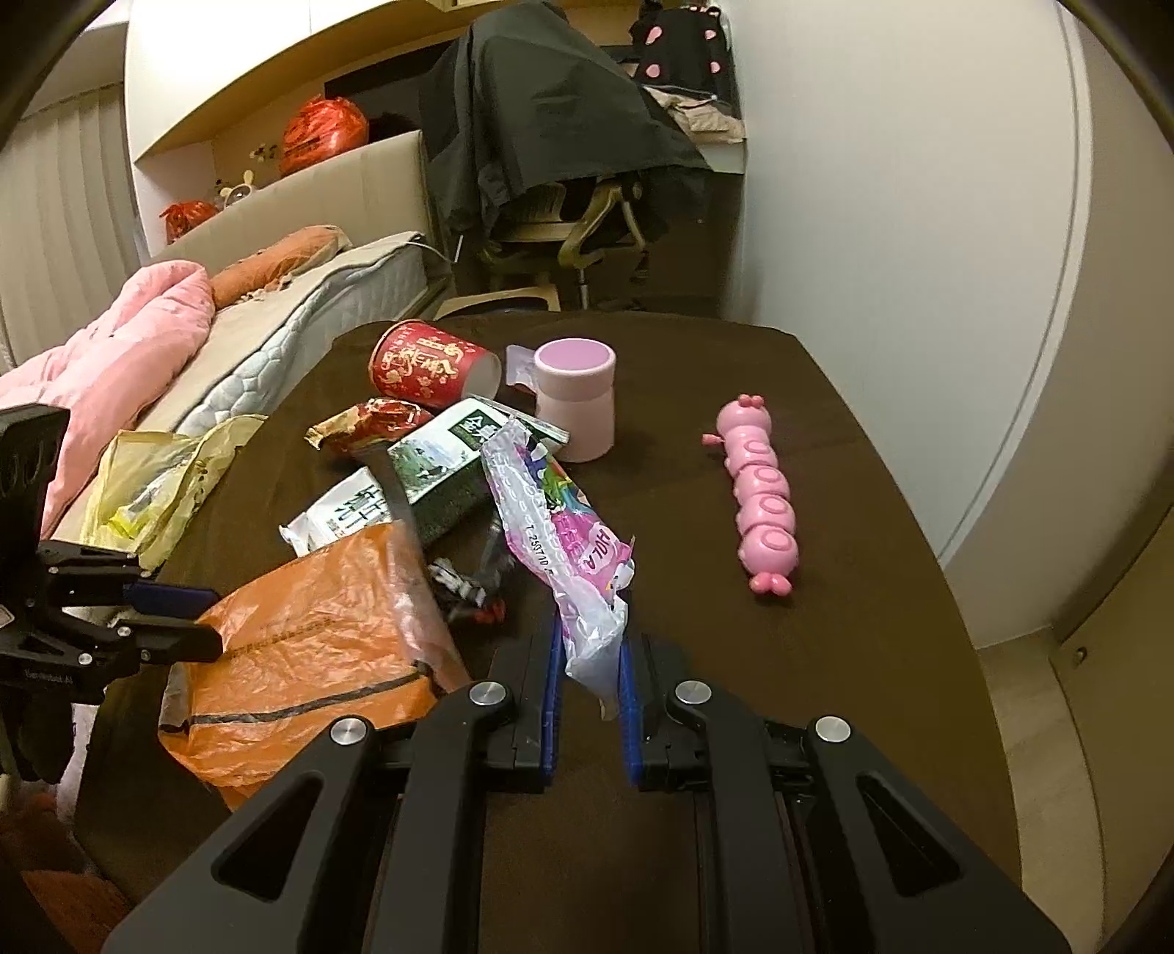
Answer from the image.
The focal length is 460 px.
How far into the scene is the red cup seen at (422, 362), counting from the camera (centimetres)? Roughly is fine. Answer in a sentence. The z-distance from the camera to the red cup seen at (422, 362) is 30 cm.
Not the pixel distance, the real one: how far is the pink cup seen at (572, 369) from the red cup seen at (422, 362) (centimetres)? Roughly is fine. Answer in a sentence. The real-world distance between the pink cup seen at (572, 369) and the red cup seen at (422, 362) is approximately 12 cm.
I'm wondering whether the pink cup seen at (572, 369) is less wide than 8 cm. Yes
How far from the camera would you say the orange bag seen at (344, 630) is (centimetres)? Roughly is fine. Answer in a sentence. Looking through the camera, the orange bag seen at (344, 630) is about 16 cm away.
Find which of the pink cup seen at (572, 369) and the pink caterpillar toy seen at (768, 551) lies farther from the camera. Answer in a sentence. In this photo, of the pink cup seen at (572, 369) and the pink caterpillar toy seen at (768, 551), the more distant one is the pink cup.
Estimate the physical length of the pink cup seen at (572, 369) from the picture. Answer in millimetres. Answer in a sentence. The longest side of the pink cup seen at (572, 369) is approximately 79 mm.
